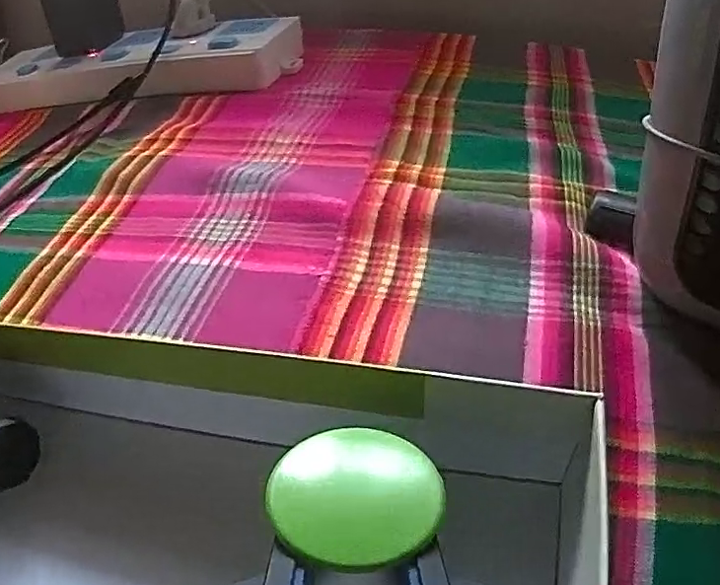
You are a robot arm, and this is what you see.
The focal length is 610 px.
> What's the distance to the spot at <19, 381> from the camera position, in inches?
Its depth is about 6.4 in.
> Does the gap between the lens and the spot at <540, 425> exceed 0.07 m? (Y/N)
Y
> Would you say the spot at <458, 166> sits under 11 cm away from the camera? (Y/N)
N
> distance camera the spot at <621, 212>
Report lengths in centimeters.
The spot at <621, 212> sits about 21.7 cm away.
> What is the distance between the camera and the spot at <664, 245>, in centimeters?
About 16.6 cm from the camera.
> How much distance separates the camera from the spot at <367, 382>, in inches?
It's about 5.1 in away.
